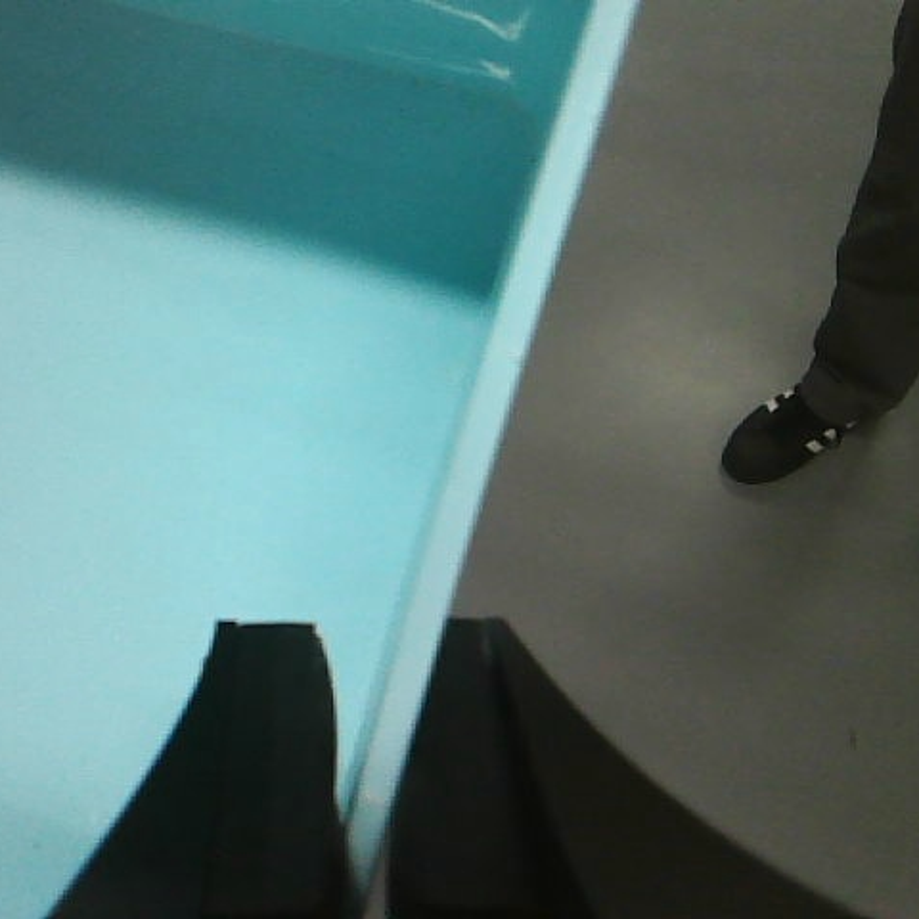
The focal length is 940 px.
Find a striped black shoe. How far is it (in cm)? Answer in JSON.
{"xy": [782, 435], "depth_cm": 126.8}
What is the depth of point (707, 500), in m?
1.27
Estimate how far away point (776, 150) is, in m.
1.42
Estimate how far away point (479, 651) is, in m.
0.10
